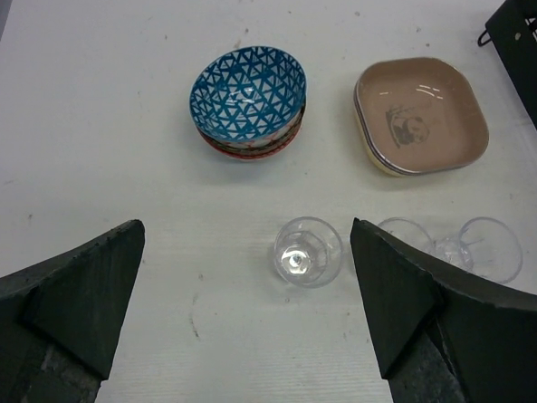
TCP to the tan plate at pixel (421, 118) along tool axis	275 millimetres.
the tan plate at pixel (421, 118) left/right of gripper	Right.
